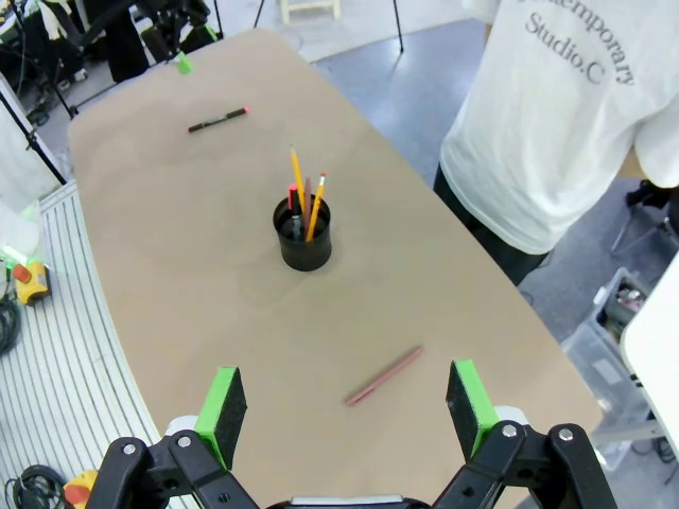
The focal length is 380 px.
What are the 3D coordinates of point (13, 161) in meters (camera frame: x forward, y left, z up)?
(1.337, 1.587, 0.501)

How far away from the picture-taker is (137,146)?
2.393 feet

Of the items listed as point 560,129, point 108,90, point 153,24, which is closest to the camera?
point 153,24

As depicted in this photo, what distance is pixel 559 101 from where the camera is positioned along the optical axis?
1.585 feet

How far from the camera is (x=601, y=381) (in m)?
1.374

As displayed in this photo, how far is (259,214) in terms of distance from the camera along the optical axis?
25.74 inches

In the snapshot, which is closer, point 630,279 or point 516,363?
point 516,363

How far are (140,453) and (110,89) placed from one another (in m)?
2.850

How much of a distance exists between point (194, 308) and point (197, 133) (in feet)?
1.262

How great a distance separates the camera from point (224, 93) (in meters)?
0.792

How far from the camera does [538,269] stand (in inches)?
64.37

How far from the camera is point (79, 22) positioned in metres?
1.248

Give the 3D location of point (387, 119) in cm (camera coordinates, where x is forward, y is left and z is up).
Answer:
(202.9, -26.5, 80.7)

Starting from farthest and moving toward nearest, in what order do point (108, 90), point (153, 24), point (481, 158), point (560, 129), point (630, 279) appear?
point (108, 90) → point (630, 279) → point (481, 158) → point (560, 129) → point (153, 24)

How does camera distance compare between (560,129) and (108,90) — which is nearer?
(560,129)

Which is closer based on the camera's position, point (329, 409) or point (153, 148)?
point (329, 409)

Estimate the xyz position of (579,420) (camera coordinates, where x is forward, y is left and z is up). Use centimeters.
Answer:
(49.8, -38.4, -24.9)

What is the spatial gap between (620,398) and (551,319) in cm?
51.7

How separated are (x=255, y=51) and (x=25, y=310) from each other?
2.828 feet

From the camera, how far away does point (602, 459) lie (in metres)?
1.137

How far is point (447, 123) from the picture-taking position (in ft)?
6.634

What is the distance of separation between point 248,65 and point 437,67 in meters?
1.844

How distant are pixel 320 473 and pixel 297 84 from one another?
76.9 centimetres
